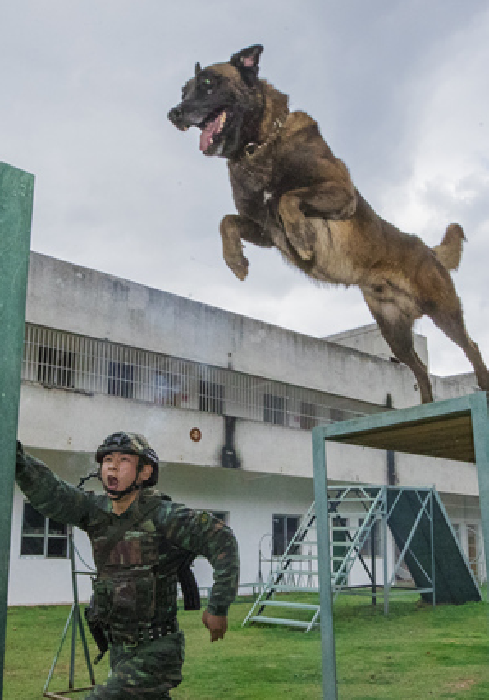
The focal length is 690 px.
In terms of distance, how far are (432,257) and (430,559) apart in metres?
7.84

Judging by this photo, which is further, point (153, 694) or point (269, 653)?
point (269, 653)

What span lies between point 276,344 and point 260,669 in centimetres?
860

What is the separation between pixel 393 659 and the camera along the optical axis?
685 cm

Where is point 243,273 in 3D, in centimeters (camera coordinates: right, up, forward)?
(0, 53, 482)

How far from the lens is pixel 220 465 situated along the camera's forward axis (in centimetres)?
1403

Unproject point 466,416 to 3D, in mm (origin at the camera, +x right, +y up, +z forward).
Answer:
(915, -273, 2795)

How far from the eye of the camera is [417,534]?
11.3m

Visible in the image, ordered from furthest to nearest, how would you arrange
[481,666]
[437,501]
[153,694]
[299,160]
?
[437,501] → [481,666] → [299,160] → [153,694]

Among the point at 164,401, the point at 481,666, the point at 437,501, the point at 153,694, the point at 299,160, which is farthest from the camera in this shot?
the point at 164,401

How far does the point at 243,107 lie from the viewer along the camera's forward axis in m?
4.61

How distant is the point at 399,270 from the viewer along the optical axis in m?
4.79

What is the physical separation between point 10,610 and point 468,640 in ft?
24.4

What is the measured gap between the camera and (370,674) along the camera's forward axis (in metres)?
6.19

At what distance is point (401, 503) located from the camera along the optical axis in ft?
37.3

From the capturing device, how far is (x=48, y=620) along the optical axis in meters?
10.2

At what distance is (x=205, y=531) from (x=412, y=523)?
9.20 m

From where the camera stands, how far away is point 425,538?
1134 cm

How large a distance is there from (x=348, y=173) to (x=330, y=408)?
11.7m

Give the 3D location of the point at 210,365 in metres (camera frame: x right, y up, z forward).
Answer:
(-0.66, -0.31, 13.61)

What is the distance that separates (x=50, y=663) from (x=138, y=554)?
4694mm

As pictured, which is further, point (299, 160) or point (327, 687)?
point (299, 160)

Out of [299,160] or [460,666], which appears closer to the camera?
[299,160]
